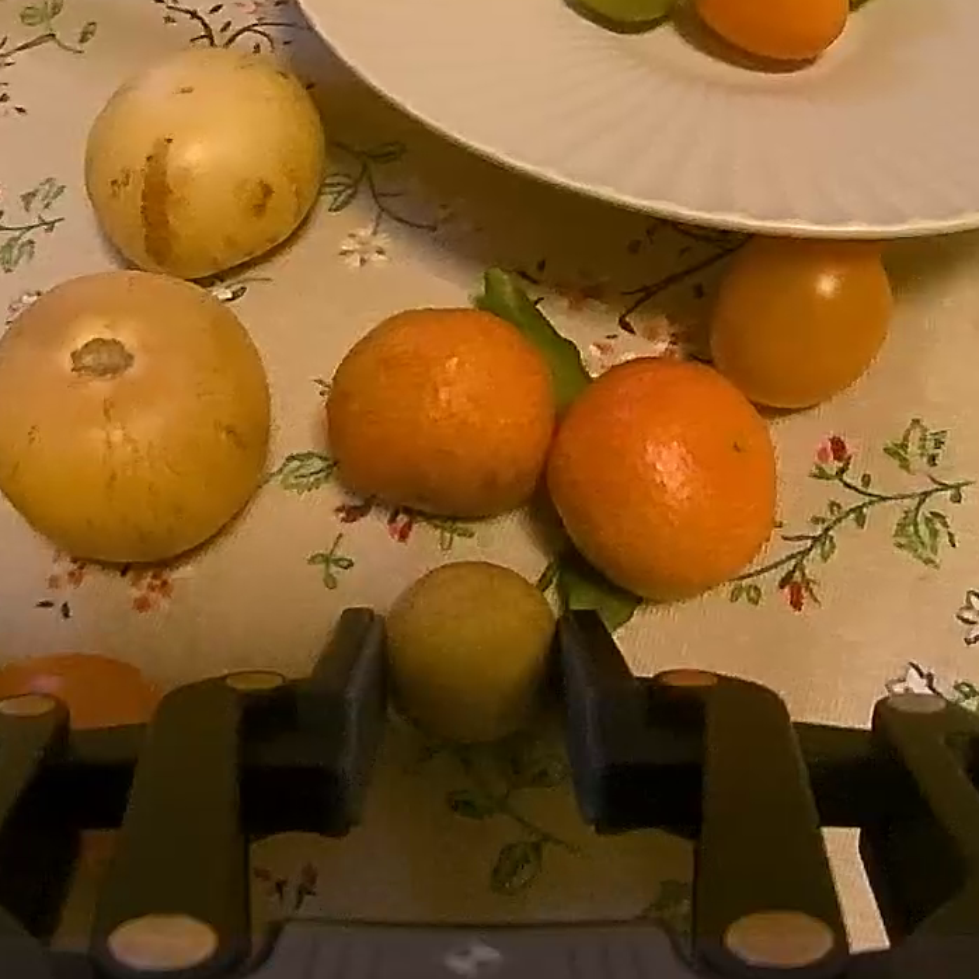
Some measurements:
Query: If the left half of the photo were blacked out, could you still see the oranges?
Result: Yes.
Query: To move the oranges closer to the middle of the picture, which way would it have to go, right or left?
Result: Left.
